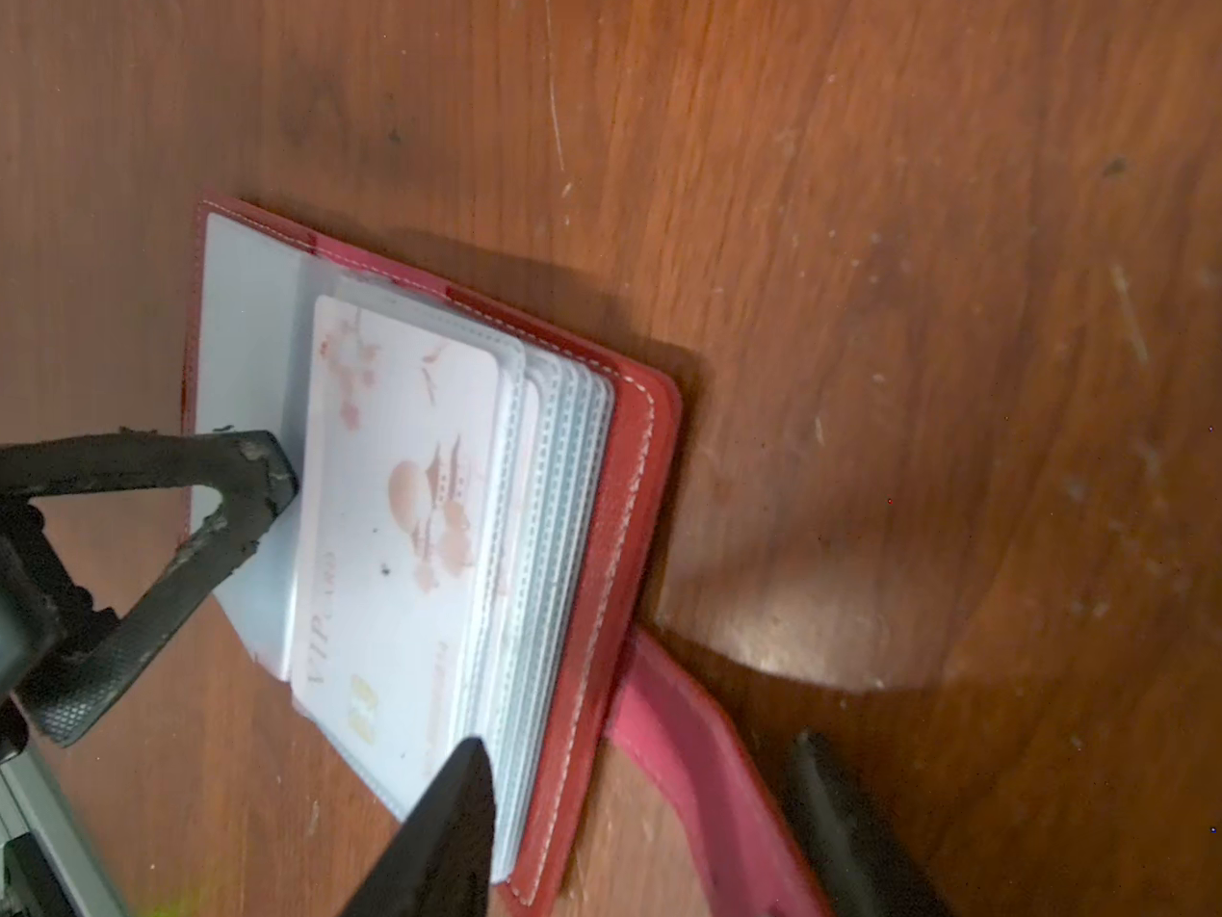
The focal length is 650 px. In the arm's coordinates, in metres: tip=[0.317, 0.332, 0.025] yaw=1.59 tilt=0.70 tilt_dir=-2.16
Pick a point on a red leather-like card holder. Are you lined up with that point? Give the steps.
Red leather-like card holder: pixel (634, 461)
Where the gripper would land if lowered straight down: (661, 747)
Error right in the image ≈ -0.006 m
Error up in the image ≈ 0.041 m
Image right, in the arm's axes = (cos(yaw), sin(yaw)) = (cos(1.59), sin(1.59)) = (-0.019, 1.000)
Image up, in the arm's axes = (-sin(yaw), cos(yaw)) = (-1.000, -0.019)
Move = error right · image right + error up · image up = -0.006 · (-0.019, 1.000) + 0.041 · (-1.000, -0.019) = (-0.041, -0.007) m
Target = tip + move = (0.317, 0.332) + (-0.041, -0.007) = (0.276, 0.325) m
Distance to move = √((-0.041)² + (-0.007)²) = 0.042 m
Lined up (within 0.02 m)? 0.042 ≥ 0.02, so no
